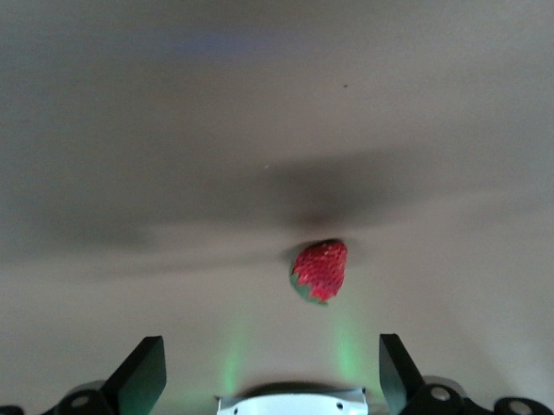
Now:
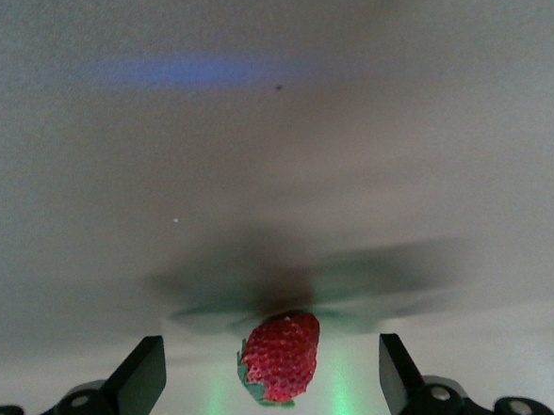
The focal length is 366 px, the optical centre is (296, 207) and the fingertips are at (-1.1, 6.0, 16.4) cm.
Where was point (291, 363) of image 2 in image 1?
[329, 272]
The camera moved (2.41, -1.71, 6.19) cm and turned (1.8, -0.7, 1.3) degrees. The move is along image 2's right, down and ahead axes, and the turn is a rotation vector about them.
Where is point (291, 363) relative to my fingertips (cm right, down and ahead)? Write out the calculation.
In image 1: (329, 272)
Lens distortion: small
With the camera's turn undone = (329, 272) rotated by (-1.8, 0.7, -1.3) degrees = (335, 283)
Shift in y = 283 − 363 = -80 px
Pixels from centre = 283 − 207 = 76 px
Depth = (focal length × move down − pixels from centre × move ahead) / shift = (366 × (-1.71) − 76 × 6.19) / (-80) = (-625.86 − 470.44) / (-80) = -1096.3 / (-80) = 13.7 cm
Right of the camera = (x − centre x) × depth / focal length = (291 − 296) × 13.7 / 366 = -0.2 cm
Down from the camera = (y − centre y) × depth / focal length = (363 − 207) × 13.7 / 366 = 5.8 cm
Offset = (right, down, depth) − fingertips = (-0.2, 5.8, 13.7) − (-1.1, 6.0, 16.4) = (0.9, -0.2, -2.7) cm
If I closed now, would that point be between the fingertips? maybe
